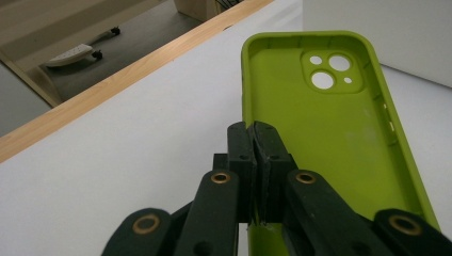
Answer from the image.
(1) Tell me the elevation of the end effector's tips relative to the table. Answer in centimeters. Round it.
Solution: ~12 cm
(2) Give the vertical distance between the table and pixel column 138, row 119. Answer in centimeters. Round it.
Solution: ~0 cm
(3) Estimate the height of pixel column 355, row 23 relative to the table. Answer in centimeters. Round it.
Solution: ~5 cm
